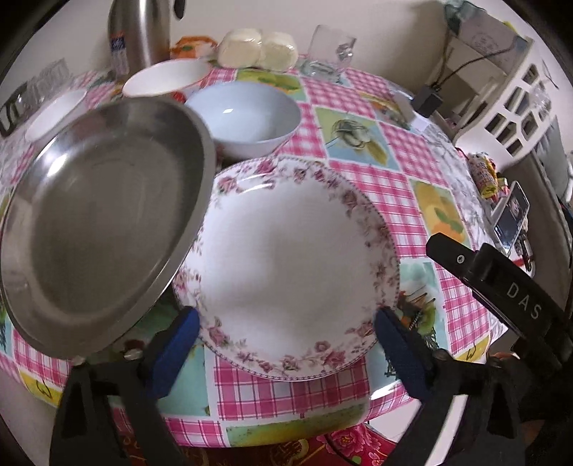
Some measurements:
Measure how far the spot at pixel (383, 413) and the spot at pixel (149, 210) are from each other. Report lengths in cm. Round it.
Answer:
26 centimeters
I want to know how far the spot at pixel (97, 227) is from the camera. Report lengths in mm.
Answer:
129 millimeters
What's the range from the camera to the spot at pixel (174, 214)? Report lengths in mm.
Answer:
144 millimeters
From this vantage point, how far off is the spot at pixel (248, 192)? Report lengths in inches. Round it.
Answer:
7 inches
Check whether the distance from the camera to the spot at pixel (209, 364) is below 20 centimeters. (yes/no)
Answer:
yes
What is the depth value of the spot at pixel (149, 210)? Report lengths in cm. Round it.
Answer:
14 centimeters
